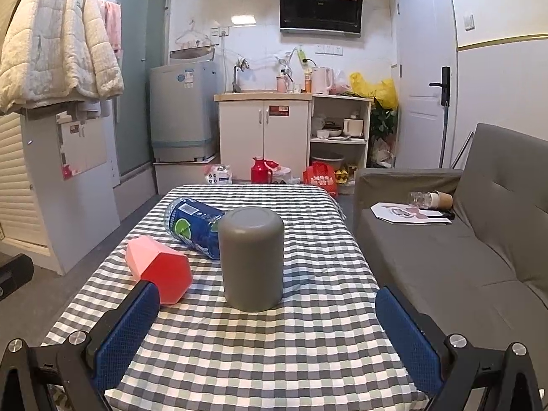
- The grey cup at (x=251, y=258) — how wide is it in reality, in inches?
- About 2.7 in
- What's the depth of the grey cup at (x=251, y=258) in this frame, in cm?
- About 25.0 cm
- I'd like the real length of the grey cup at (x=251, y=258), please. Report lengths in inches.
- About 4.6 in
